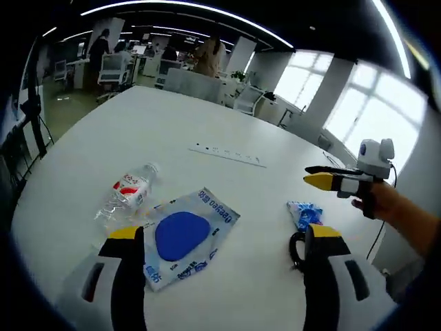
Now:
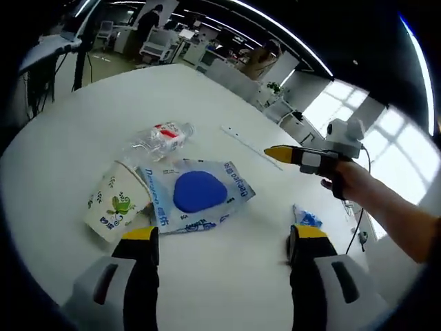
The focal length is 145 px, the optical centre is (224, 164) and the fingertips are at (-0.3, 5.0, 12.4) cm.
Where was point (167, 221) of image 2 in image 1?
[159, 277]
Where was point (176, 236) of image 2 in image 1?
[169, 287]
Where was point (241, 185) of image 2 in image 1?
[222, 211]
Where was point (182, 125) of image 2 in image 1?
[142, 171]
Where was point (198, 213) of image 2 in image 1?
[187, 257]
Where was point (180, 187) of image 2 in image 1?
[161, 238]
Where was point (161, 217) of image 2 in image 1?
[153, 275]
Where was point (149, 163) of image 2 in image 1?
[125, 222]
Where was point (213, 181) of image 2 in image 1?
[191, 217]
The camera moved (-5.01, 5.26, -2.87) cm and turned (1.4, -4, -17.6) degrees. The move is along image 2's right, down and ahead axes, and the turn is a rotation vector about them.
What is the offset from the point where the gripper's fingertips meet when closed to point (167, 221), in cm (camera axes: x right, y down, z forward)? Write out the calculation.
In image 1: (159, 277)
Lens distortion: too large to triangulate
Estimated depth ≈ 18.1 cm
Right of the camera ≈ -8.1 cm
Down from the camera ≈ 8.1 cm
Offset = (right, down, depth) - fingertips = (-8.1, 8.1, 18.1) - (-0.3, 5.0, 12.4) = (-7.8, 3.1, 5.7) cm
Between the fingers? no
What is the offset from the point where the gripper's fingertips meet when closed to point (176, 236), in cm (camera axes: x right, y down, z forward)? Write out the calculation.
In image 1: (169, 287)
Lens distortion: too large to triangulate
Estimated depth ≈ 18.4 cm
Right of the camera ≈ -7.1 cm
Down from the camera ≈ 10.5 cm
Offset = (right, down, depth) - fingertips = (-7.1, 10.5, 18.4) - (-0.3, 5.0, 12.4) = (-6.8, 5.5, 6.0) cm
Between the fingers? no
